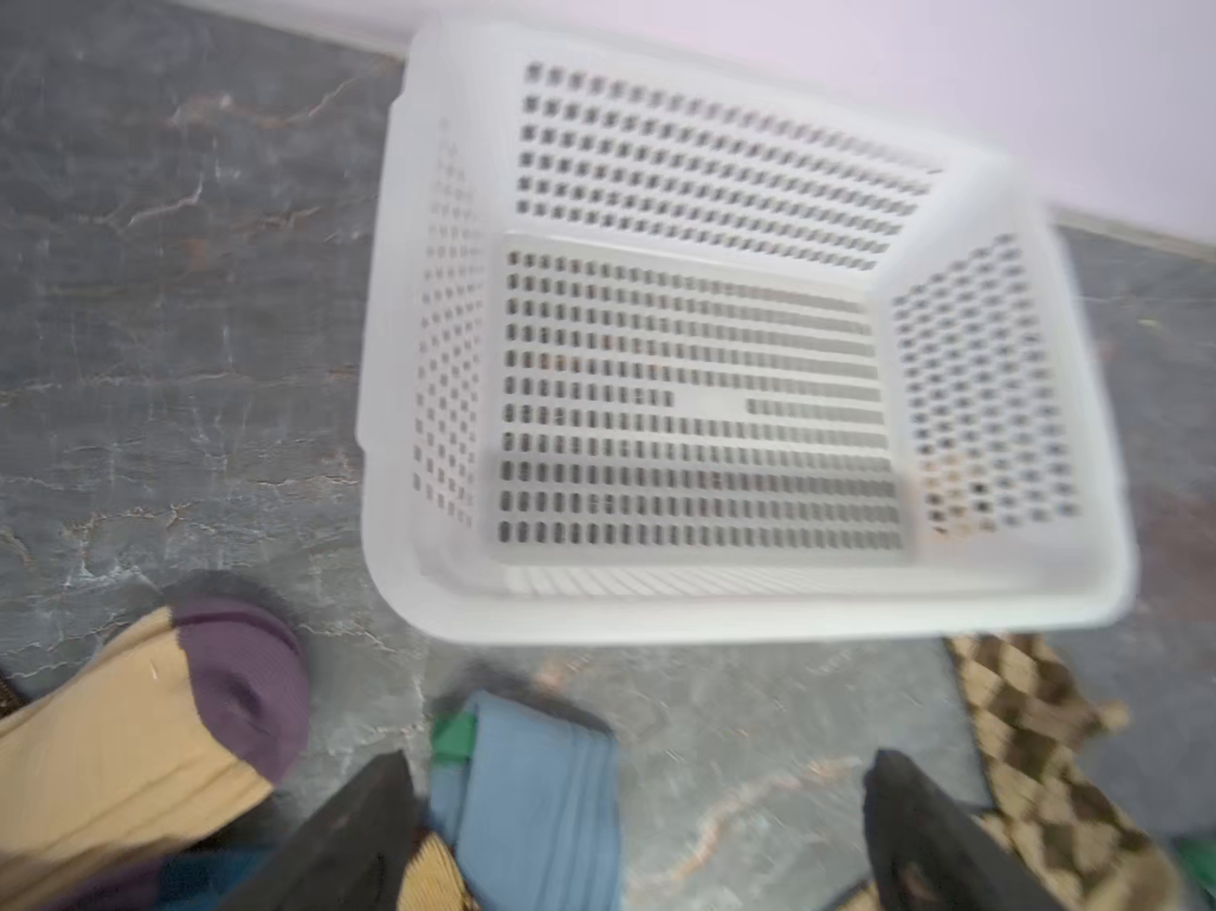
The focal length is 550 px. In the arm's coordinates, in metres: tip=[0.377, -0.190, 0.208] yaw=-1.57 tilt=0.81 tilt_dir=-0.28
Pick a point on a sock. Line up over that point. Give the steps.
Sock: at (163, 741)
Where the gripper would land: (522, 707)
Error right in the picture ≈ -0.142 m
Error up in the picture ≈ -0.009 m
Picture right, in the arm's axes = (cos(yaw), sin(yaw)) = (cos(-1.57), sin(-1.57)) = (0.001, -1.000)
Picture up, in the arm's axes = (-sin(yaw), cos(yaw)) = (1.000, 0.001)
Move = error right × picture right + error up × picture up = -0.142 × (0.001, -1.000) + (-0.009) × (1.000, 0.001) = (-0.009, 0.142) m
Target = tip + move = (0.377, -0.190) + (-0.009, 0.142) = (0.368, -0.048) m
Length of the move = √((-0.009)² + 0.142²) = 0.142 m
Lined up before the move (within 0.02 m)? 0.142 ≥ 0.02, so no
